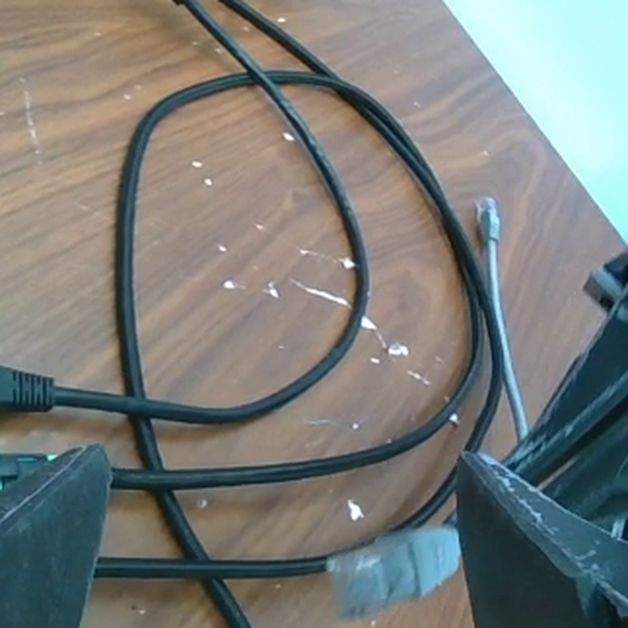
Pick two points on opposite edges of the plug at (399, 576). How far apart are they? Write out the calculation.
True span ≈ 1.3 cm
Edges: (384, 537), (408, 599)
Span in pixels = sqrt((408 - 384)^2 + (599 - 537)^2) = 66 px
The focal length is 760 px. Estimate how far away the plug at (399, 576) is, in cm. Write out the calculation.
Depth = focal length * true span / span in pixels = 760 * 1.3 / 66 = 15.0 cm
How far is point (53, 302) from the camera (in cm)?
27.8
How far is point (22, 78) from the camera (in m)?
0.318
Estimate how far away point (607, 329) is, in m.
0.183
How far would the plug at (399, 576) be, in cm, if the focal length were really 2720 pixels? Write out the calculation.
Depth = focal length * true span / span in pixels = 2720 * 1.3 / 66 = 53.6 cm
